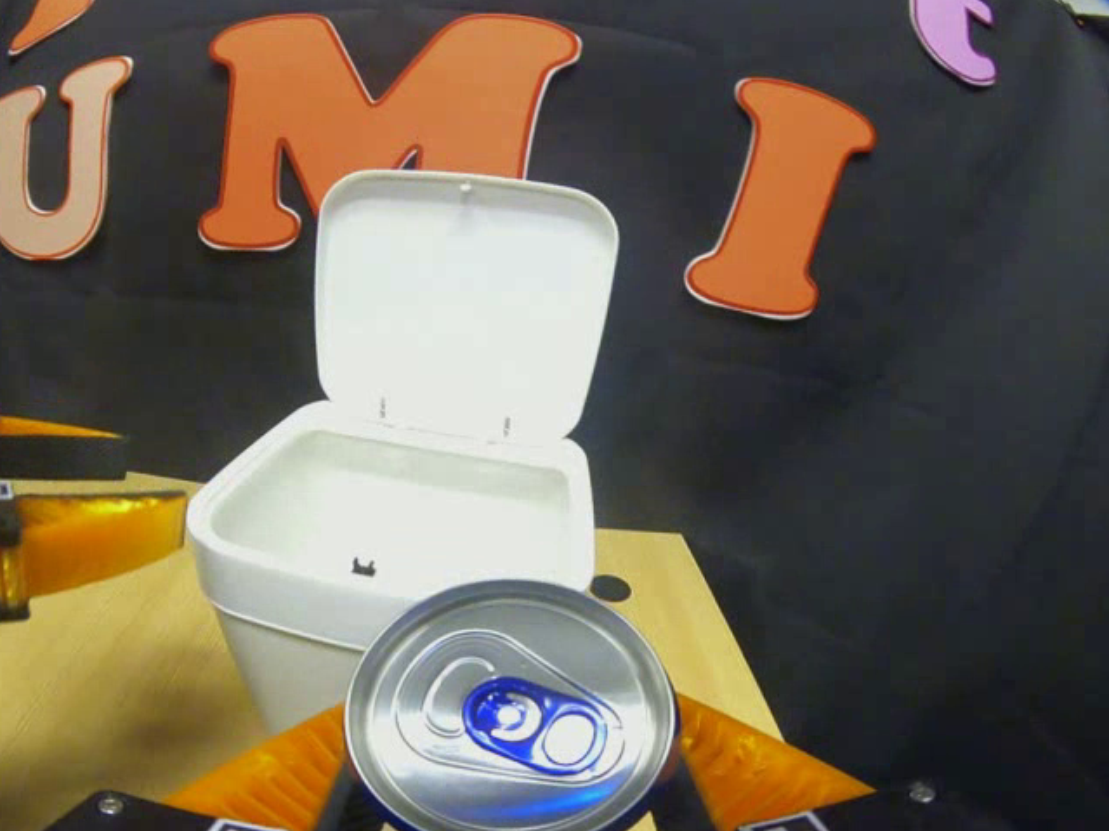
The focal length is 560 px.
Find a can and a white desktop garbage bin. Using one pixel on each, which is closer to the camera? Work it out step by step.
Can: at (512, 706), depth ≈ 10.3 cm
White desktop garbage bin: at (405, 493), depth ≈ 41.6 cm
Compare the depths: 10.3 < 41.6
Answer: can
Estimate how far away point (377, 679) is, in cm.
10.7
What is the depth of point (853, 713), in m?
0.689
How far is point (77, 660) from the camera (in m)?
0.408
